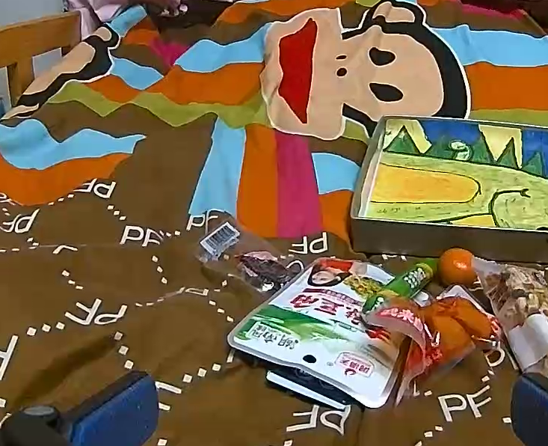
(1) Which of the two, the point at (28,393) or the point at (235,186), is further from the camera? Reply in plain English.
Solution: In this photo, of the point at (28,393) and the point at (235,186), the more distant one is the point at (235,186).
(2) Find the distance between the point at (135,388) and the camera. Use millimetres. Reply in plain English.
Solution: The camera's distance to the point at (135,388) comes out to 126 mm.
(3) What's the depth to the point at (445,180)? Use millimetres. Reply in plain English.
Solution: The distance from the camera to the point at (445,180) is 587 mm.
